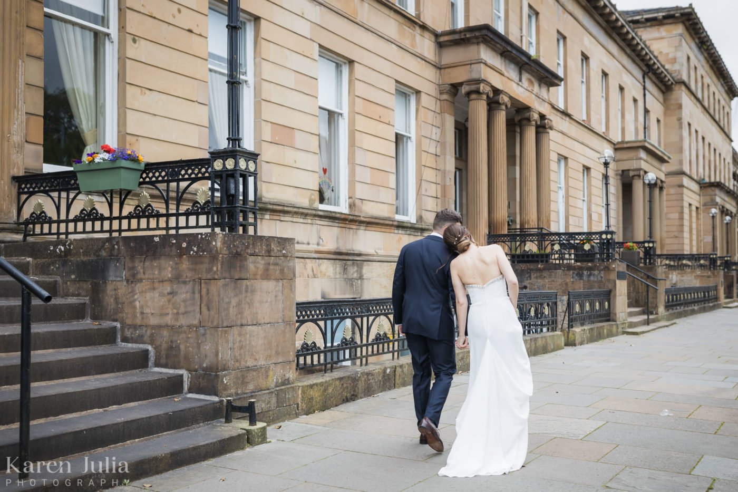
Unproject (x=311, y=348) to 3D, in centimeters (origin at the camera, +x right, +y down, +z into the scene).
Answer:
(-67, 121, 834)

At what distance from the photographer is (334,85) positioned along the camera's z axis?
16.5 meters

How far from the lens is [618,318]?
1794 centimetres

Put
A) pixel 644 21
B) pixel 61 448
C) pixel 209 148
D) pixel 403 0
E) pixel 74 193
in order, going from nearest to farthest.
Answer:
1. pixel 61 448
2. pixel 74 193
3. pixel 209 148
4. pixel 403 0
5. pixel 644 21

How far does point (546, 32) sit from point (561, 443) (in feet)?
77.2

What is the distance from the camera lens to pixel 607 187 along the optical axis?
21.4 m

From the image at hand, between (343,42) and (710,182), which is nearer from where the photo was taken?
(343,42)

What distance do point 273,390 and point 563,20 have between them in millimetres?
25835

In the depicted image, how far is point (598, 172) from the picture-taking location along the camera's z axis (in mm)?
32719

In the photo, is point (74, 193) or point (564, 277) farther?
point (564, 277)

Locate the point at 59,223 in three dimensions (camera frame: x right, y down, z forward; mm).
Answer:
(-3626, -266, 8320)

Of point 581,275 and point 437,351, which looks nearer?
point 437,351

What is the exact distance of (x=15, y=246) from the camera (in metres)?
8.41

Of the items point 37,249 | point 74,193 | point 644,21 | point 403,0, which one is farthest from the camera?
point 644,21

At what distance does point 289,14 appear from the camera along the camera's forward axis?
574 inches

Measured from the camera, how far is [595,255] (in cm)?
2039

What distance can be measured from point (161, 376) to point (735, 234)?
227 ft

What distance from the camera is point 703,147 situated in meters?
56.4

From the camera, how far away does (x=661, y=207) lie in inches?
1625

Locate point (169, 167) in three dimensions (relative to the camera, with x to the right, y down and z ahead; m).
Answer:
(-2.15, -0.84, 7.66)

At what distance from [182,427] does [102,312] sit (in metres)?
1.89

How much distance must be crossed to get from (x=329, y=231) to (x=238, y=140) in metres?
8.36

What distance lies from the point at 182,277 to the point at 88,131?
195 inches
